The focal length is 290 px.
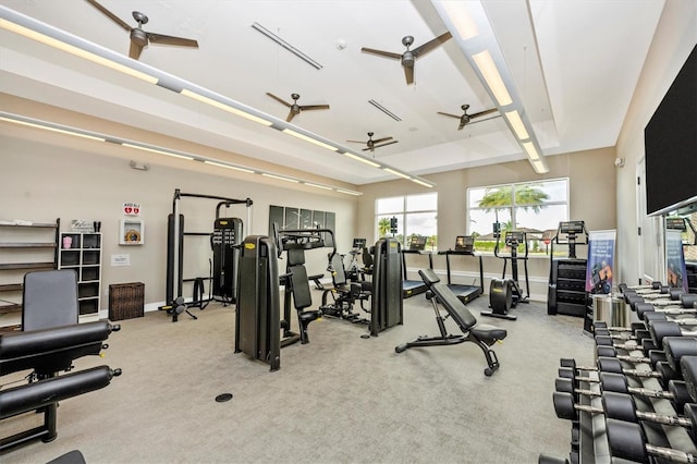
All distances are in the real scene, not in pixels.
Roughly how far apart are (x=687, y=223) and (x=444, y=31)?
3.16 m

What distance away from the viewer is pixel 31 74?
400 centimetres

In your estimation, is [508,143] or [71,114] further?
[508,143]

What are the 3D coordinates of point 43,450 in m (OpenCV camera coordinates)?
(-2.09, 1.50, 1.99)

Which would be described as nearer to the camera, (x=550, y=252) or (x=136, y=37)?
(x=136, y=37)

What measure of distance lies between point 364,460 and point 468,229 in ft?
24.0

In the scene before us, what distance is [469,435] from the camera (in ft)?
7.02

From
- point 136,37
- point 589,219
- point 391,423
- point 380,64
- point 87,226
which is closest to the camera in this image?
point 391,423

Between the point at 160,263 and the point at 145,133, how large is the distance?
2.63m

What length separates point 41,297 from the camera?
2.33 metres

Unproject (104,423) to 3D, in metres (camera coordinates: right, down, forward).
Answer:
(-1.92, 1.50, 2.29)

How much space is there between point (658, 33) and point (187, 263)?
8.12 metres

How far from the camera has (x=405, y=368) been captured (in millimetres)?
3232

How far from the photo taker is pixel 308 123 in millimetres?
6348

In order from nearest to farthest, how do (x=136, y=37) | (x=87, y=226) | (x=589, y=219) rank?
(x=136, y=37) < (x=87, y=226) < (x=589, y=219)

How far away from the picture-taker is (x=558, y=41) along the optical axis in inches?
140

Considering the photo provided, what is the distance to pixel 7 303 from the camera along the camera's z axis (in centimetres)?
440

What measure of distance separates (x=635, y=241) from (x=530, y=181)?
3.14m

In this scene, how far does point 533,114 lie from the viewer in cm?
563

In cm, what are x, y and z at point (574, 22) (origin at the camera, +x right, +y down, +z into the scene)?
(251, -233, 323)

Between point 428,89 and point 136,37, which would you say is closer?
point 136,37

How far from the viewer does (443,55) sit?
158 inches

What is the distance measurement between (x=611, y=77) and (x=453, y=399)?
4.92 meters
